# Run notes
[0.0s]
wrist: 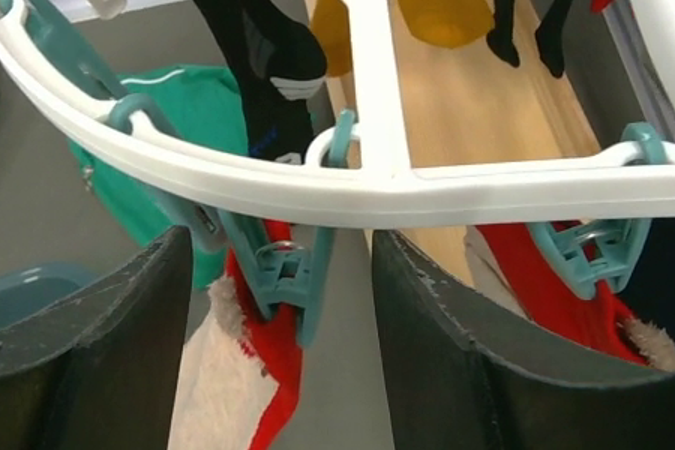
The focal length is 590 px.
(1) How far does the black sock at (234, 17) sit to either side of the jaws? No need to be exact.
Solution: 4cm to the left
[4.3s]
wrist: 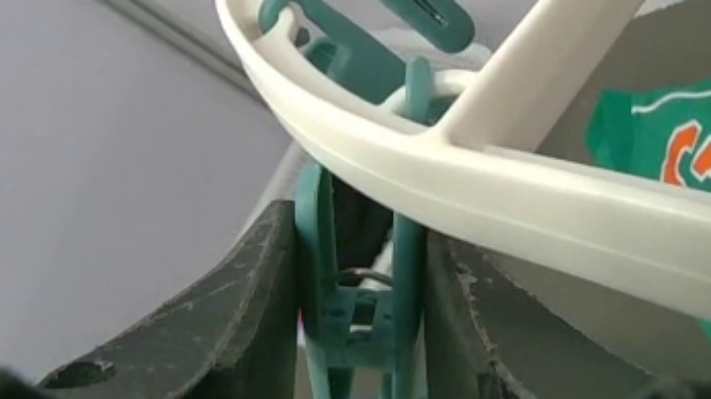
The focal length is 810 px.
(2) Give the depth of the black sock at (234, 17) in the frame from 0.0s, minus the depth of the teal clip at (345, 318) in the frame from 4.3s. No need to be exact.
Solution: 26cm
